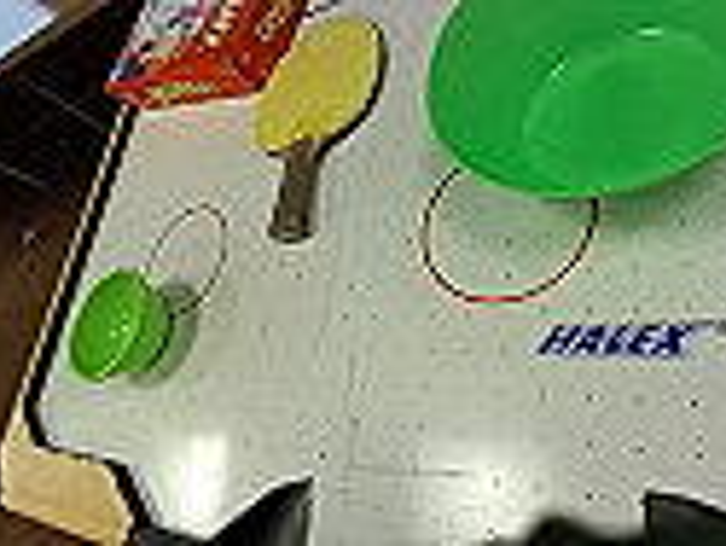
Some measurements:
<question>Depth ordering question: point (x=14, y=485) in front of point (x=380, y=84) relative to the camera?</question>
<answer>No.</answer>
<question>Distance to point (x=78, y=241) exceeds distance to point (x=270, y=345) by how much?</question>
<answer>~26.3 cm.</answer>
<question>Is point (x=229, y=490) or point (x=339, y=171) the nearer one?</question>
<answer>Point (x=229, y=490).</answer>
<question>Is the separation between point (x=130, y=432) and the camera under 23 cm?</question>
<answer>No.</answer>
